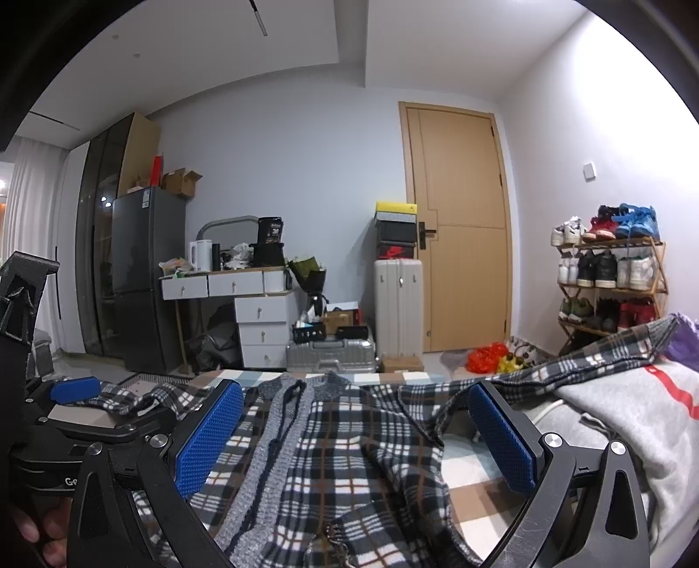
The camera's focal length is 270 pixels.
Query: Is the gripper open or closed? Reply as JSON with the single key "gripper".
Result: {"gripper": "open"}
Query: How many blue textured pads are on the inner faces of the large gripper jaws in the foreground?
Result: Two
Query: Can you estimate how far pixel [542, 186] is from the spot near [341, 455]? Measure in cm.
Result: The estimated distance from pixel [542, 186] to the spot near [341, 455] is 204.3 centimetres.
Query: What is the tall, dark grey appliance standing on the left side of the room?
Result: A refrigerator
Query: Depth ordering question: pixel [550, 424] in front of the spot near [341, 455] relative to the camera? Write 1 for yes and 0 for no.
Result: 1
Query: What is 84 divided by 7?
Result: 12
